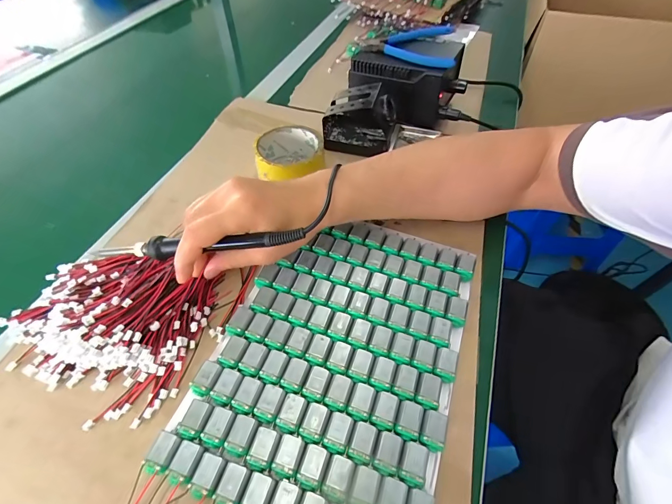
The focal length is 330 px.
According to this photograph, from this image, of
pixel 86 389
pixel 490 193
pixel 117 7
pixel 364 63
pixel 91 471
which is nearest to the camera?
pixel 91 471

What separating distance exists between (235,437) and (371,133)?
0.426 metres

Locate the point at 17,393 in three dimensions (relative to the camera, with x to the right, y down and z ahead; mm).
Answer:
(-265, 118, 278)

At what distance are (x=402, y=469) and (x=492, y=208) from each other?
26.6 cm

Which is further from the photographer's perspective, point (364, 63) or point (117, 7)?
point (117, 7)

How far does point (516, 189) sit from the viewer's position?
0.343m

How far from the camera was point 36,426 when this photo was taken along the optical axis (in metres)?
0.266

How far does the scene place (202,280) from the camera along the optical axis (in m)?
0.328

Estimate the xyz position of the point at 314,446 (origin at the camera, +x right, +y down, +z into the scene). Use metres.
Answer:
(-0.016, 0.144, 0.246)

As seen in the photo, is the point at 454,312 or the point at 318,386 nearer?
the point at 318,386

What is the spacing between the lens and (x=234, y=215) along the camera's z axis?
269 mm

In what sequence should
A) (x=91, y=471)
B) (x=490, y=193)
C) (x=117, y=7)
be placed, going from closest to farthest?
(x=91, y=471), (x=490, y=193), (x=117, y=7)

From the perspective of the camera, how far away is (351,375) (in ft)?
0.912

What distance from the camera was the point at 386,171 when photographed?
1.041ft

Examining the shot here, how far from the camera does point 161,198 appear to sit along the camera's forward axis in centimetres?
41.2

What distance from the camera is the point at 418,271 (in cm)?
33.9

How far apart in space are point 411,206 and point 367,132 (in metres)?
0.212

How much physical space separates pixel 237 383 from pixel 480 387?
0.677 feet

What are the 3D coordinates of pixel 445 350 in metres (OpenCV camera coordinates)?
(0.096, 0.086, 0.291)

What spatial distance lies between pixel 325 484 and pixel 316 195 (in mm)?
225

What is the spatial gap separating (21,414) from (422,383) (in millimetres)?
326

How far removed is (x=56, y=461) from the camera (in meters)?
0.253

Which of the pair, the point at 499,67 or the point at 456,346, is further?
the point at 499,67
